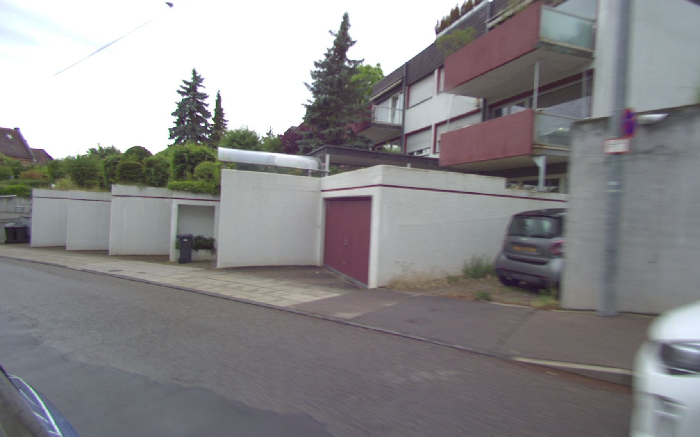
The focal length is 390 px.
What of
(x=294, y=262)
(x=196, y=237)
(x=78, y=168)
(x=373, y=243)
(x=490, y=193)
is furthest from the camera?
(x=78, y=168)

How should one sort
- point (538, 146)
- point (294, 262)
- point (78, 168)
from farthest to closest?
point (78, 168)
point (294, 262)
point (538, 146)

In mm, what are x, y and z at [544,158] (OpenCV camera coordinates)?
(4952, -1472, 9844)

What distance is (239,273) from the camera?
1008 centimetres

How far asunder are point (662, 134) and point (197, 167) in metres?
13.3

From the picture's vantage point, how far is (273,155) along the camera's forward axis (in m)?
12.7

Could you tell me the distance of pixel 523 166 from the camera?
12828mm

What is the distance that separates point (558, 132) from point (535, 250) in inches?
193

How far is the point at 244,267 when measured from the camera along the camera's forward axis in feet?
37.5

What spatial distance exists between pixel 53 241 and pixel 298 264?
50.9ft

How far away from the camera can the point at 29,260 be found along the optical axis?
13110 mm

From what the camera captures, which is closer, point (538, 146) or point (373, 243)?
point (373, 243)

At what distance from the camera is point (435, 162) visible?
45.9 feet

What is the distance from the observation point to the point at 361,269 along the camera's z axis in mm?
9632

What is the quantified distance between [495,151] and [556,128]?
7.43 feet

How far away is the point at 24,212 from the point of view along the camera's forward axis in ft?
84.0

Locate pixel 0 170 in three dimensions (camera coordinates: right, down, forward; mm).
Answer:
(-28083, -3736, 31570)

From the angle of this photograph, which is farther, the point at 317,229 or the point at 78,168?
the point at 78,168

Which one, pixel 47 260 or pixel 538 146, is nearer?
pixel 538 146

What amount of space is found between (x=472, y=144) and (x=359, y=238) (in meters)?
5.16

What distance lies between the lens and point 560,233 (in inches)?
257

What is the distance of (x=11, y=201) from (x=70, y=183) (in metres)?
8.31

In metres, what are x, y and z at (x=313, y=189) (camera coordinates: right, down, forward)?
(-1.16, -0.89, 12.30)
